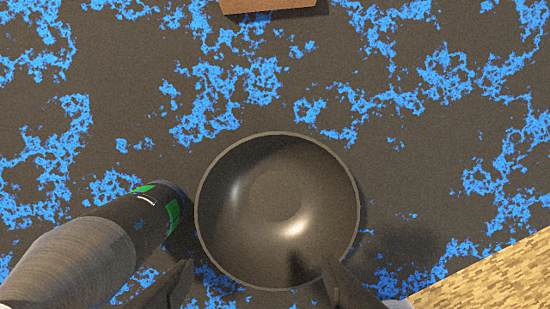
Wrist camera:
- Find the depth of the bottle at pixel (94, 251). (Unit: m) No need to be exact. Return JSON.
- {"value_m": 0.15}
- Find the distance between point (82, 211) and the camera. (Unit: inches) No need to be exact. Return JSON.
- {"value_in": 11}
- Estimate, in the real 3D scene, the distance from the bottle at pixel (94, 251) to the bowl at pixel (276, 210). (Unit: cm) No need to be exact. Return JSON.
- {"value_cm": 18}
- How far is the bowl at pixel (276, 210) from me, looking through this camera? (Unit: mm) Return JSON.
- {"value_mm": 289}
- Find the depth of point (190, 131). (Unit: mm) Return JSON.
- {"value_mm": 279}
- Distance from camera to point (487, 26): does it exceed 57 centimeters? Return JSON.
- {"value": false}
